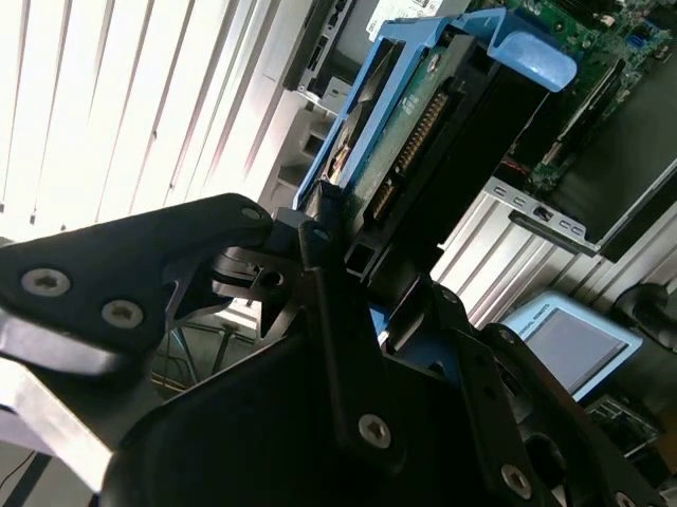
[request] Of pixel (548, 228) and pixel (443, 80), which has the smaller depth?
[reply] pixel (443, 80)
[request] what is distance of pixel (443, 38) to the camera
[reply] 128mm, roughly.
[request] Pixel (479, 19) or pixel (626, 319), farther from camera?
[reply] Pixel (626, 319) lies farther out.
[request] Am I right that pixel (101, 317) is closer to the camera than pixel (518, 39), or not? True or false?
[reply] True.
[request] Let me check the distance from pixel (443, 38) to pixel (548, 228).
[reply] Roughly 338mm.
